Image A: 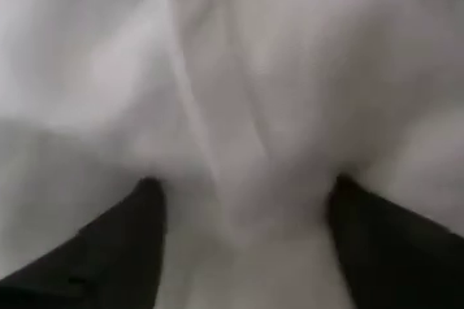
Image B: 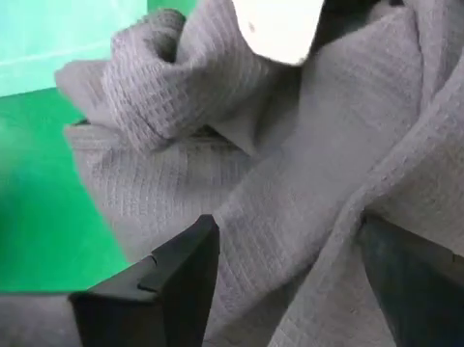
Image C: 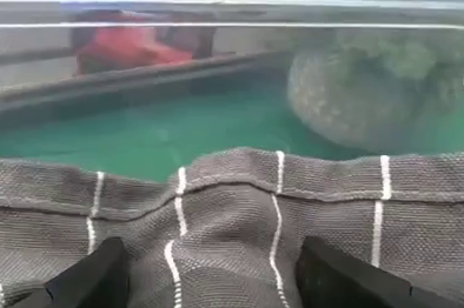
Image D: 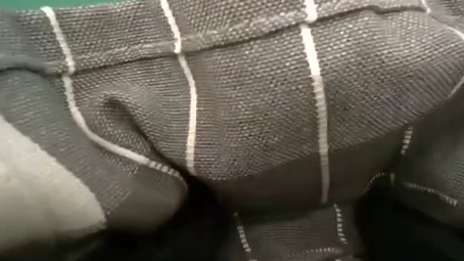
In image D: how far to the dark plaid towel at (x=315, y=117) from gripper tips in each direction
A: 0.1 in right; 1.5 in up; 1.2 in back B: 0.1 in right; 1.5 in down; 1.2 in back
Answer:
A: 0.1 in right; 1.5 in up; 1.2 in back
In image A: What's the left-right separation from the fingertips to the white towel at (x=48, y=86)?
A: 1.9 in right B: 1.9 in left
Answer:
B: 1.9 in left
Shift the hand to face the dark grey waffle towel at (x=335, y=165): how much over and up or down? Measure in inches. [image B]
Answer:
0.7 in right; 0.7 in up
